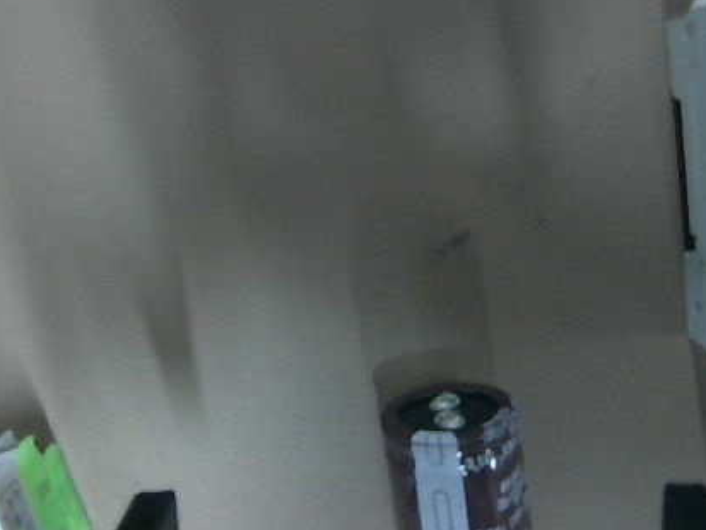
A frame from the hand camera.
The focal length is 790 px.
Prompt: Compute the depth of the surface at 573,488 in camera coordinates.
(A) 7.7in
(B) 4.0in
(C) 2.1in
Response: (A) 7.7in

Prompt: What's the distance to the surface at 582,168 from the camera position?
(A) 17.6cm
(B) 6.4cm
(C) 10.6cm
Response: (A) 17.6cm

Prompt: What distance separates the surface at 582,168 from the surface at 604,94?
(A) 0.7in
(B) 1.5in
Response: (A) 0.7in

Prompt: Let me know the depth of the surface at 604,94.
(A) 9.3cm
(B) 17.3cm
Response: (B) 17.3cm

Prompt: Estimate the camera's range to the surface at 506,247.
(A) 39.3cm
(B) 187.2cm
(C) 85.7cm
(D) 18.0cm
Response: (D) 18.0cm

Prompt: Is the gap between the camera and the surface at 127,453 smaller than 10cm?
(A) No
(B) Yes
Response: (A) No

